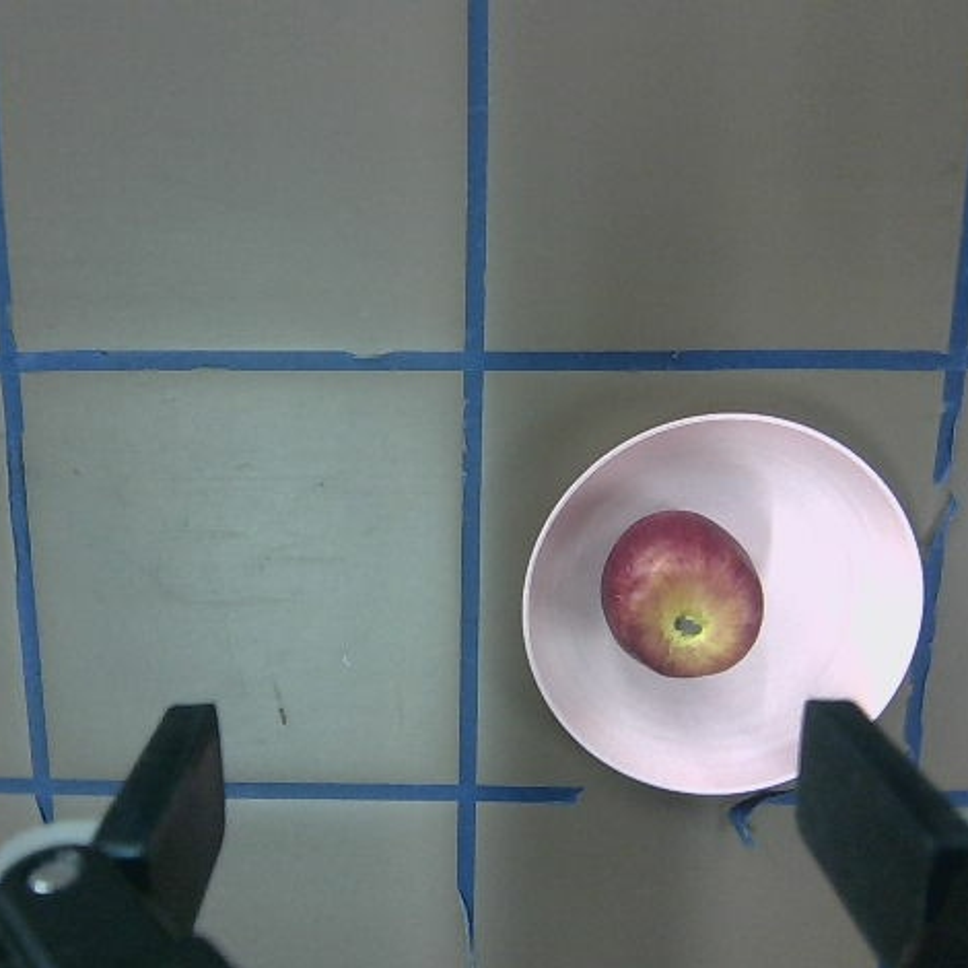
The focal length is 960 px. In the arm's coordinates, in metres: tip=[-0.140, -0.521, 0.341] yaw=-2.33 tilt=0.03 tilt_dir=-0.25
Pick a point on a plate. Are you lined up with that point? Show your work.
Plate: at (822, 526)
Going straight down, the gripper lands at: (487, 448)
Error right in the image: about 0.169 m
Error up in the image: about -0.041 m
Image right, in the arm's axes = (cos(yaw), sin(yaw)) = (cos(-2.33), sin(-2.33)) = (-0.688, -0.725)
Image up, in the arm's axes = (-sin(yaw), cos(yaw)) = (0.725, -0.688)
Move = error right * image right + error up * image up = 0.169 * (-0.688, -0.725) + (-0.041) * (0.725, -0.688) = (-0.146, -0.094) m
Target = tip + move = (-0.140, -0.521) + (-0.146, -0.094) = (-0.286, -0.615) m
Distance to move = sqrt((-0.146)^2 + (-0.094)^2) = 0.174 m
Lined up (within 0.02 m)? 0.174 >= 0.02, so no
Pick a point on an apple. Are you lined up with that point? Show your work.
Apple: at (680, 585)
Going straight down, the gripper lands at: (487, 448)
Error right in the image: about 0.085 m
Error up in the image: about -0.053 m
Image right, in the arm's axes = (cos(yaw), sin(yaw)) = (cos(-2.33), sin(-2.33)) = (-0.688, -0.725)
Image up, in the arm's axes = (-sin(yaw), cos(yaw)) = (0.725, -0.688)
Move = error right * image right + error up * image up = 0.085 * (-0.688, -0.725) + (-0.053) * (0.725, -0.688) = (-0.097, -0.025) m
Target = tip + move = (-0.140, -0.521) + (-0.097, -0.025) = (-0.237, -0.546) m
Distance to move = sqrt((-0.097)^2 + (-0.025)^2) = 0.100 m
Lined up (within 0.02 m)? 0.100 >= 0.02, so no
